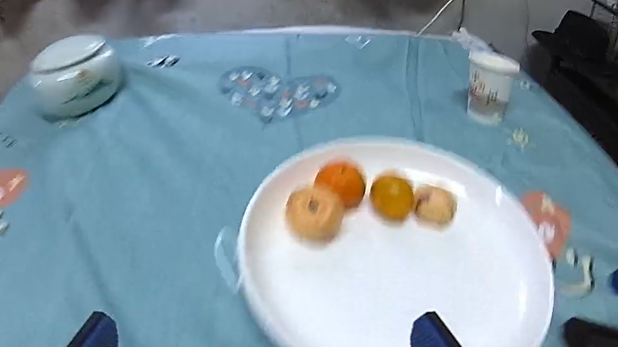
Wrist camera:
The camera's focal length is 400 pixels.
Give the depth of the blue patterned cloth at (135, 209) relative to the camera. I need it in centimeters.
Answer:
Somewhere near 35.4 cm.
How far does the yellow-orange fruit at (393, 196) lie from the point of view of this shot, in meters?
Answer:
Maybe 0.318 m.
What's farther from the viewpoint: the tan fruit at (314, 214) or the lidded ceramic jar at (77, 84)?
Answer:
Probably the lidded ceramic jar.
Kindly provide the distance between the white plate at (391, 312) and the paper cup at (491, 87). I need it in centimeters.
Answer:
I get 33.6 cm.
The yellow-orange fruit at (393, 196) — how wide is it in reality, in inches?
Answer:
About 1.5 in across.
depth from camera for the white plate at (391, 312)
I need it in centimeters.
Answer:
27.0 cm from the camera.
